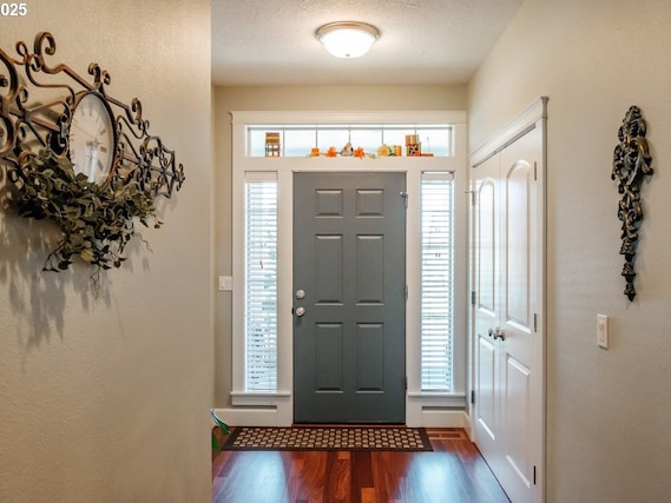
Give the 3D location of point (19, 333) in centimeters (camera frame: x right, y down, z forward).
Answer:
(-55, 14, 73)

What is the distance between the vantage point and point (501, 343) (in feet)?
8.06

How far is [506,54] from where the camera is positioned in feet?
7.86

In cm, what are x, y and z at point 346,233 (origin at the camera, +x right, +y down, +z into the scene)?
(9, -14, 326)

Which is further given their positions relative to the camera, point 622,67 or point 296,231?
point 296,231

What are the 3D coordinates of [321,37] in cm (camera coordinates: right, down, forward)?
(-8, -130, 250)

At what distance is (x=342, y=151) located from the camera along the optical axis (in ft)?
10.8

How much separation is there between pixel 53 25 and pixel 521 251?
208 centimetres

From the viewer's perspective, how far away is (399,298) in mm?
3256

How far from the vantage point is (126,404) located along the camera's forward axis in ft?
3.52

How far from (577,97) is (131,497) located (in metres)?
2.05

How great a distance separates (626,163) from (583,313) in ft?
2.03

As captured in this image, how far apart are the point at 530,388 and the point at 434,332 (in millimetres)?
1248

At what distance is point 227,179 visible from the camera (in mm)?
3344

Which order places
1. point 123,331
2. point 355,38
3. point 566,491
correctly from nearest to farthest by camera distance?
point 123,331, point 566,491, point 355,38

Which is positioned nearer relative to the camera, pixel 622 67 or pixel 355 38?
pixel 622 67

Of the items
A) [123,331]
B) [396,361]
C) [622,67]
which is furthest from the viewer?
[396,361]

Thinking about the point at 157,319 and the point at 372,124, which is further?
the point at 372,124

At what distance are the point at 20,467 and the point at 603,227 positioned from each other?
1.74 meters

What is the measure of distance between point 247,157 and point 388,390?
219 centimetres

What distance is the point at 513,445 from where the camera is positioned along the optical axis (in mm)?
2244

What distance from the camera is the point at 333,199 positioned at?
3.26 meters

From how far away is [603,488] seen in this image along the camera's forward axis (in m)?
1.45
